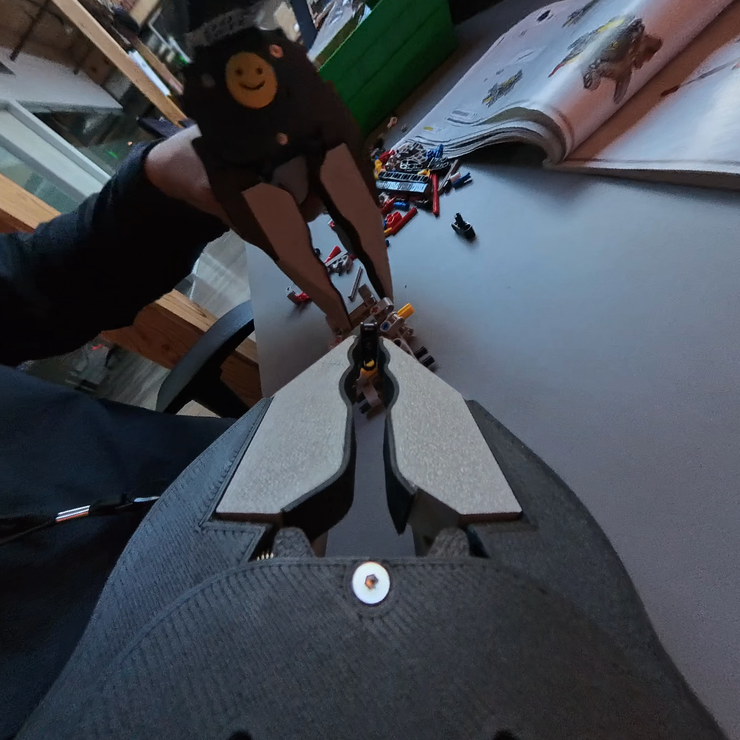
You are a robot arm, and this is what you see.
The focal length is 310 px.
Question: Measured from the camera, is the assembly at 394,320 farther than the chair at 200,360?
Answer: no

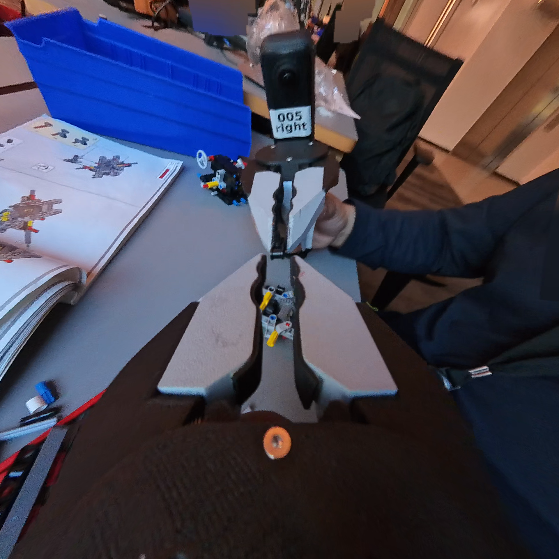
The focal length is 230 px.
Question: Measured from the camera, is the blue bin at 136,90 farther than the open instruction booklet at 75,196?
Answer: yes

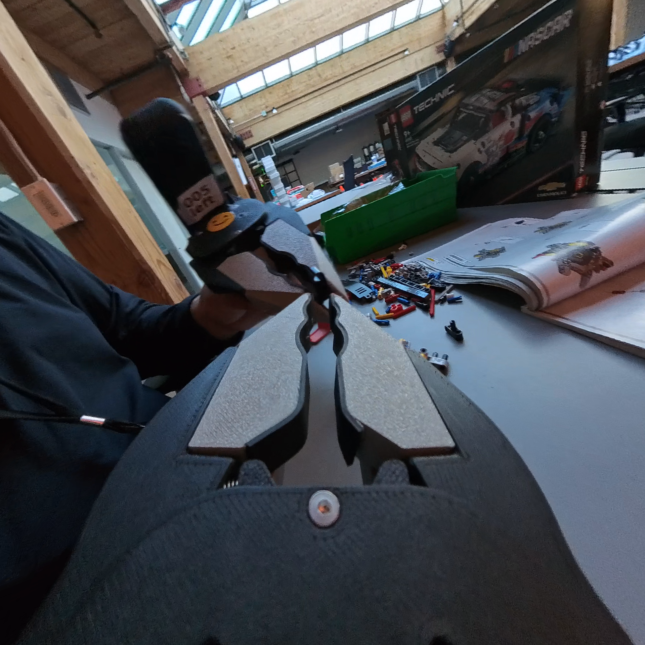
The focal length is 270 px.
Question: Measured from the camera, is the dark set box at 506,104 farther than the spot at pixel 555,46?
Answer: yes

